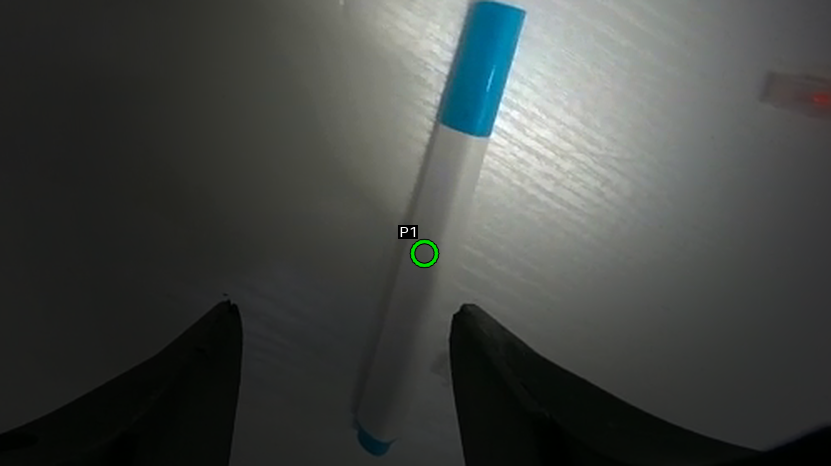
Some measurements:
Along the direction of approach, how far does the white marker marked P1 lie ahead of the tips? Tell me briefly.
About 2.5 centimetres, forward only.
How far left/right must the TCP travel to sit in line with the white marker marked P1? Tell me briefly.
Close to 2.0 centimetres to the right.
